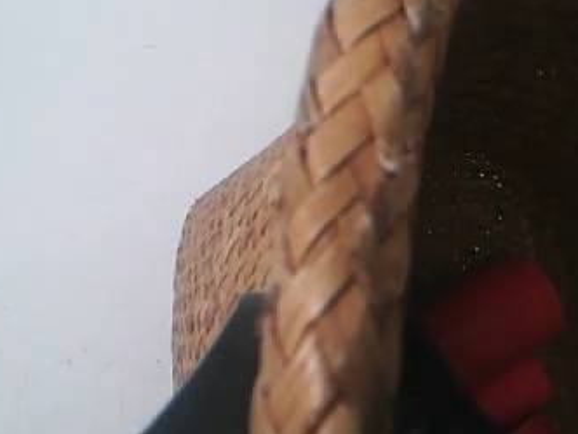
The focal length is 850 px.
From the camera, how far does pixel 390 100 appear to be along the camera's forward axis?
8.0cm

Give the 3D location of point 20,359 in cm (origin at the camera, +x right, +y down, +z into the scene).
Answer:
(-12.0, 6.3, 39.6)

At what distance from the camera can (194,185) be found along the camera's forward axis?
0.48 metres

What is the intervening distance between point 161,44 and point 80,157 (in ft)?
0.37

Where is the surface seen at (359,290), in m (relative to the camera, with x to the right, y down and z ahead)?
(0.006, 0.006, 0.077)

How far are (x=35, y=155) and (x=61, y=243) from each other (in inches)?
2.34

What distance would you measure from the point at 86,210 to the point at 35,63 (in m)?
0.11

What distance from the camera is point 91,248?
43.9cm

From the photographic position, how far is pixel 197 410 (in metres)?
0.09

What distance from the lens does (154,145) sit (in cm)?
49.1

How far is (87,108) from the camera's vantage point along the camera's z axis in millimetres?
497

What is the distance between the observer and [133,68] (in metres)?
0.53

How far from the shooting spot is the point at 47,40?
524 mm

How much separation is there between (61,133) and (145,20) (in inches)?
4.65

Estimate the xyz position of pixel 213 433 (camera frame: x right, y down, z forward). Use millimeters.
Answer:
(-7, 20, 83)

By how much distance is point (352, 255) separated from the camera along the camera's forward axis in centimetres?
7.7
